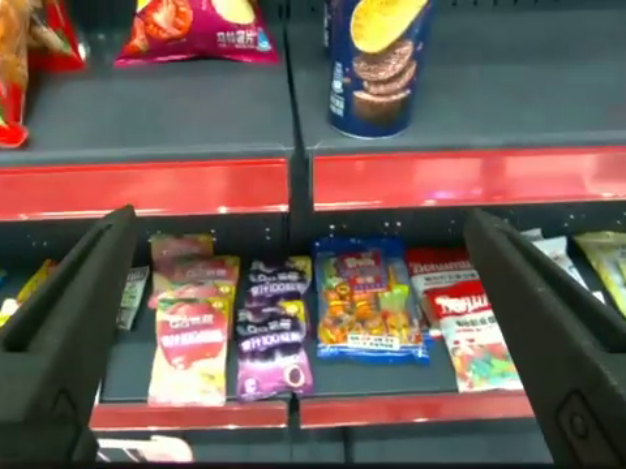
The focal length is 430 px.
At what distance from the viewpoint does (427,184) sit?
326 mm

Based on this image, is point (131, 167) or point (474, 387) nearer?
point (131, 167)

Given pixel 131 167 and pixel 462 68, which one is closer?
pixel 131 167

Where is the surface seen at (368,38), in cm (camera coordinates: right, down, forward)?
(3.5, -12.6, 28.3)

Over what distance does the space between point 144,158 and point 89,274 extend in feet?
0.75

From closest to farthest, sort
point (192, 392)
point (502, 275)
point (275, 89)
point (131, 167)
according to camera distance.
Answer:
point (502, 275) → point (131, 167) → point (275, 89) → point (192, 392)

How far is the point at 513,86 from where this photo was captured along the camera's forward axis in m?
0.40

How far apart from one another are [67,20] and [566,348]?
517 mm

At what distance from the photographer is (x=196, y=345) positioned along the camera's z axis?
0.62 meters

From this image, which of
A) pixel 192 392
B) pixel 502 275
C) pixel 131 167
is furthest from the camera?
pixel 192 392

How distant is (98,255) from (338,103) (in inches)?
10.07

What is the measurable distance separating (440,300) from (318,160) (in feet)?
1.47

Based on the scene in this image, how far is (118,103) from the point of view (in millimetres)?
366

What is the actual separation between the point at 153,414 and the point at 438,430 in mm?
441

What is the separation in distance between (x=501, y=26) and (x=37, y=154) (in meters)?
0.51

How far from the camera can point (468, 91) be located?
1.283 feet

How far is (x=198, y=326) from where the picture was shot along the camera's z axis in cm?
63.5

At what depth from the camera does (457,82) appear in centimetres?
40.5

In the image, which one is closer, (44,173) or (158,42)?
(44,173)

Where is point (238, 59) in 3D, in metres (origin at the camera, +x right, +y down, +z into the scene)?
(-0.078, -0.181, 0.441)

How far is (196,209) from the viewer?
12.38 inches

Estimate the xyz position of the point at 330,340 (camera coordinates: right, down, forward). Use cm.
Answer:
(2.3, 15.5, 63.1)

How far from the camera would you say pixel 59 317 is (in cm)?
8.1
